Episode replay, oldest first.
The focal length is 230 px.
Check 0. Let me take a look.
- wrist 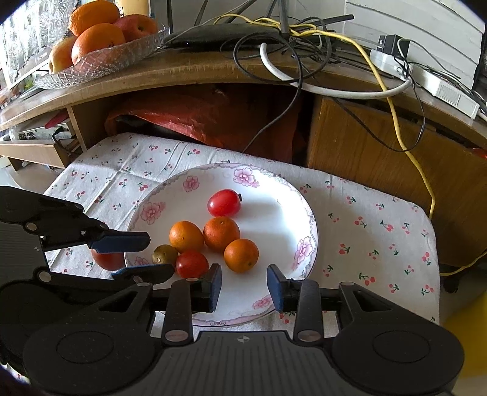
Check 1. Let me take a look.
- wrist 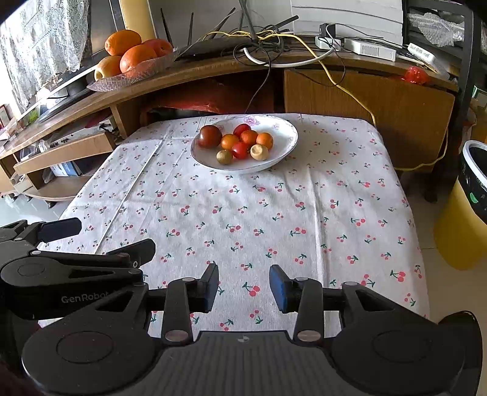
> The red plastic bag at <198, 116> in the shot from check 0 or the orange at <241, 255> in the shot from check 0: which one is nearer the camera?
The orange
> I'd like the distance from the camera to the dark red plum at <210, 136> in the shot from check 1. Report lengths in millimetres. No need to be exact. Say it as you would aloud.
Three hundred seventy-one millimetres
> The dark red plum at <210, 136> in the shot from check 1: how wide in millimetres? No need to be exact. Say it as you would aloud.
Thirty-nine millimetres
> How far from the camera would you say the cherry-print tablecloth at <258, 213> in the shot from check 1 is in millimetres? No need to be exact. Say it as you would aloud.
Two hundred ninety-five millimetres
